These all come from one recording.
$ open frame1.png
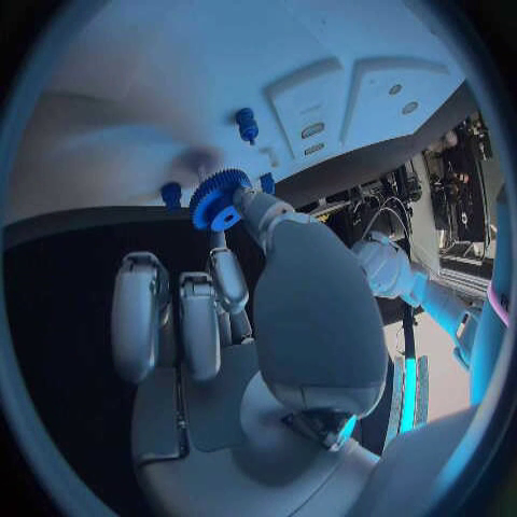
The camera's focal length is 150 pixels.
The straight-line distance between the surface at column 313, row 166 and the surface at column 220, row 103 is 7.4 in.
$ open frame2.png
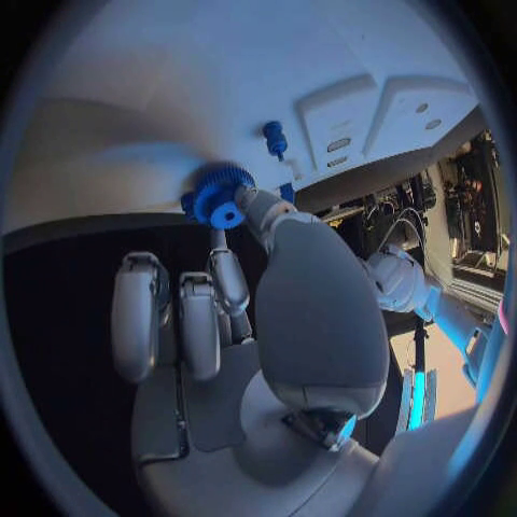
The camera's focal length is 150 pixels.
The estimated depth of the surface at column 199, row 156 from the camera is 3.7 in.
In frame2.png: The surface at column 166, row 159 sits 3.2 in from the camera.
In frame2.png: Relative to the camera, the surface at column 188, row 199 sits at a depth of 5.4 in.
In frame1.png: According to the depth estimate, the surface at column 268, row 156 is 6.1 in from the camera.
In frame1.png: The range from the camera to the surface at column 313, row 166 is 8.3 in.
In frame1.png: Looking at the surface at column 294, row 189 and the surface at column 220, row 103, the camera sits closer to the surface at column 220, row 103.
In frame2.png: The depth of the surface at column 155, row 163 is 3.1 in.
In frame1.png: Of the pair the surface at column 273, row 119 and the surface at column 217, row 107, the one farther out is the surface at column 273, row 119.
